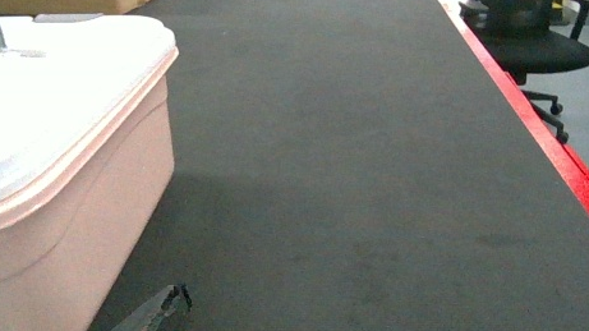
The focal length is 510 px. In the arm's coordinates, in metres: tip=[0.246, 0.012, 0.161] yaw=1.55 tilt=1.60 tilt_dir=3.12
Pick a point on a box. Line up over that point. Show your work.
Box: pixel (49, 237)
Going straight down, the gripper lands: below the picture
Error right in the picture ≈ -0.178 m
Error up in the picture ≈ 0.159 m
Picture right, in the arm's axes = (cos(yaw), sin(yaw)) = (cos(1.55), sin(1.55)) = (0.021, 1.000)
Picture up, in the arm's axes = (-sin(yaw), cos(yaw)) = (-1.000, 0.021)
Move = error right · picture right + error up · picture up = -0.178 · (0.021, 1.000) + 0.159 · (-1.000, 0.021) = (-0.163, -0.175) m
New position = tip + move = (0.246, 0.012) + (-0.163, -0.175) = (0.083, -0.163) m
Distance to move = √((-0.163)² + (-0.175)²) = 0.239 m
Lined up to begin with (within 0.02 m)? 0.239 ≥ 0.02, so no
